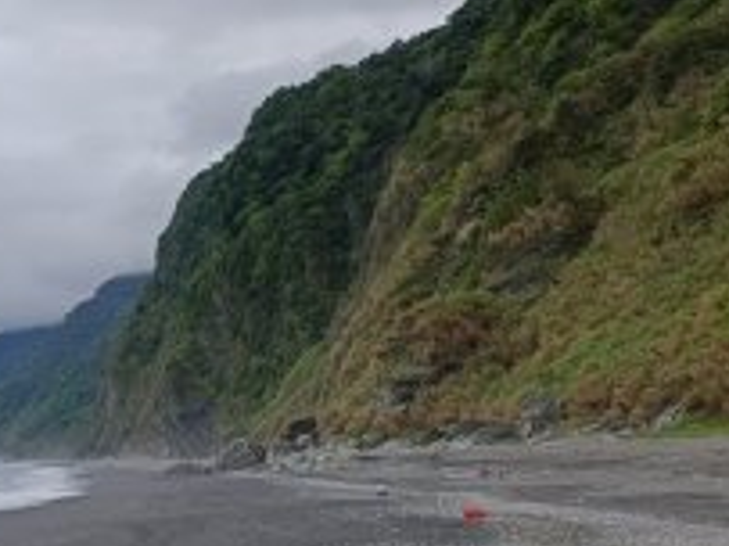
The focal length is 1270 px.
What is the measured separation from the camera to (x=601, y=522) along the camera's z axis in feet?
62.6

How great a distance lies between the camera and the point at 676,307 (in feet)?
133

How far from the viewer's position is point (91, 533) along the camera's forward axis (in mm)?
23755

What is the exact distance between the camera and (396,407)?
55.2 m

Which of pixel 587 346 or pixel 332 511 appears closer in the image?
pixel 332 511

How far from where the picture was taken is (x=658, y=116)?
52.8 m

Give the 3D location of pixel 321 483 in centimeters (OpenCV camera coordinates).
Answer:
(-144, 660, 4042)

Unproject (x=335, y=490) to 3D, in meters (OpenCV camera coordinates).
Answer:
(-0.87, 5.93, 35.20)

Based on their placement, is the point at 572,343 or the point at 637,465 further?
the point at 572,343

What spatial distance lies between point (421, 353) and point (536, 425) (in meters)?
14.1

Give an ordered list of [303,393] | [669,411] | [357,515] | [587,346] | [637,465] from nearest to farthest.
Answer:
[357,515] < [637,465] < [669,411] < [587,346] < [303,393]

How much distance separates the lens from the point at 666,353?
123 ft

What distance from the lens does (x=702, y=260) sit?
41834 millimetres

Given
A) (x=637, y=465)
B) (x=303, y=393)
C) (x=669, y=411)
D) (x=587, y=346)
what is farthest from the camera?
(x=303, y=393)

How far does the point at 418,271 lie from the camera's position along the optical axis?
6255 cm

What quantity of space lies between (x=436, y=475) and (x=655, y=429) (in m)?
5.80

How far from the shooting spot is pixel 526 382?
150 feet

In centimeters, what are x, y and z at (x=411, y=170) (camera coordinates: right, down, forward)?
(245, -592, 7526)

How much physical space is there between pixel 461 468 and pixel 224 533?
16482 mm

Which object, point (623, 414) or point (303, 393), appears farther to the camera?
point (303, 393)

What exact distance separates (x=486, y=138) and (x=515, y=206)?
10282mm

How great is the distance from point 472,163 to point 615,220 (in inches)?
597

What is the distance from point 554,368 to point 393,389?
12474mm
